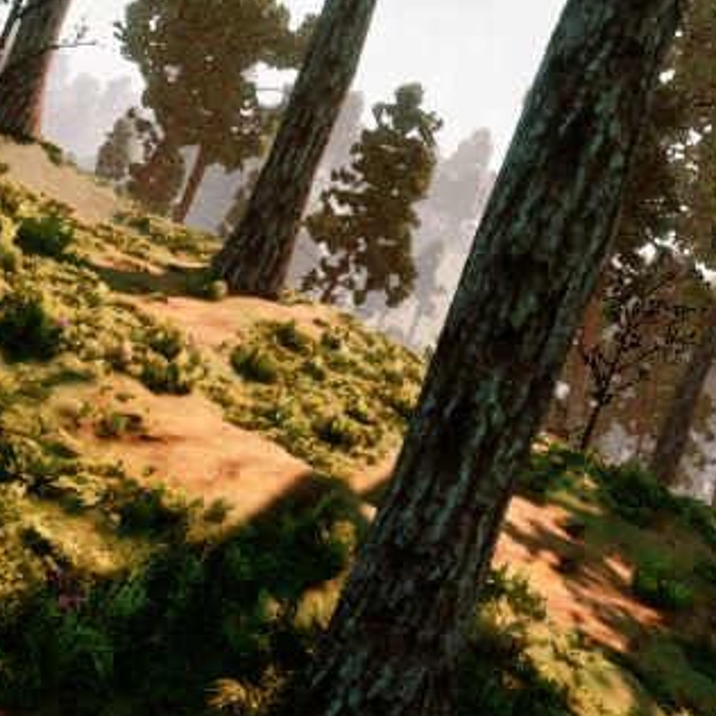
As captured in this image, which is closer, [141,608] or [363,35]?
[141,608]

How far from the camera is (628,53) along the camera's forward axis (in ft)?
10.3

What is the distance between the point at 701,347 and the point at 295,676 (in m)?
27.3

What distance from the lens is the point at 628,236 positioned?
3898 cm

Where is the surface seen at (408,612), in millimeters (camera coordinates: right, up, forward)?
(248, -1132, 3501)

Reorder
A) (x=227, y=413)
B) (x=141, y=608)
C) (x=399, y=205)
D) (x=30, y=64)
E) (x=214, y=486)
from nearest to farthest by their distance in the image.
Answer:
1. (x=141, y=608)
2. (x=214, y=486)
3. (x=227, y=413)
4. (x=30, y=64)
5. (x=399, y=205)

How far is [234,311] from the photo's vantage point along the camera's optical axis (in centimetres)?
1253

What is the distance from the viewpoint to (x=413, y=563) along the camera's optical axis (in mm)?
3481

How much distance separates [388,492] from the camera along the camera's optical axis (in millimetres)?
3702

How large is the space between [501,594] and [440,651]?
2465mm

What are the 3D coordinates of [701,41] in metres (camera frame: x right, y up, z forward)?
(30.37, 27.86, 58.82)

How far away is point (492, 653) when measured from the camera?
508 cm

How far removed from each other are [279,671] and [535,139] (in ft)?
10.7

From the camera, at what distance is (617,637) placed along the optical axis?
24.2 feet

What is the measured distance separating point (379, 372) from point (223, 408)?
6.43m

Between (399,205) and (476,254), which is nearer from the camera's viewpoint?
(476,254)

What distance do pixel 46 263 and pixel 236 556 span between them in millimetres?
5983

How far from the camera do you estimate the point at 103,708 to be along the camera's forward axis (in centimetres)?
383

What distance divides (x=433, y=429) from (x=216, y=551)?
2199 mm

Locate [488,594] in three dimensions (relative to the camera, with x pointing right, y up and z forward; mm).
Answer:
(995, -1721, 5669)

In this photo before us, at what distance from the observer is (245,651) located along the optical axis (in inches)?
171

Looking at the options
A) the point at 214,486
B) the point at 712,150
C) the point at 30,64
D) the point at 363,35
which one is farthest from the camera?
the point at 712,150

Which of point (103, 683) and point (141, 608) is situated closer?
point (103, 683)
